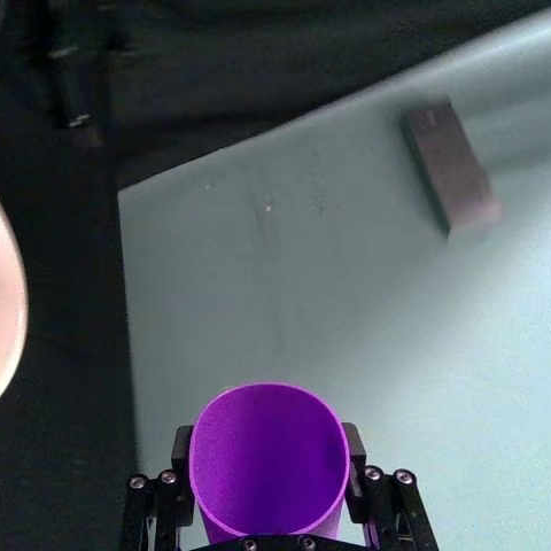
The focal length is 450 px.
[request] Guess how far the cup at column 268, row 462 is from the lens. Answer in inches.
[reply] Approximately 6.7 inches.
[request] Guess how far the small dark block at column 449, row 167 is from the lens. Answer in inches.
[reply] Approximately 31.1 inches.
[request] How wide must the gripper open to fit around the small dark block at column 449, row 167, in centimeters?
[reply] Approximately 9.4 centimeters.
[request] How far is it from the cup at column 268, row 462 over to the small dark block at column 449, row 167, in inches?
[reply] Approximately 30.1 inches.
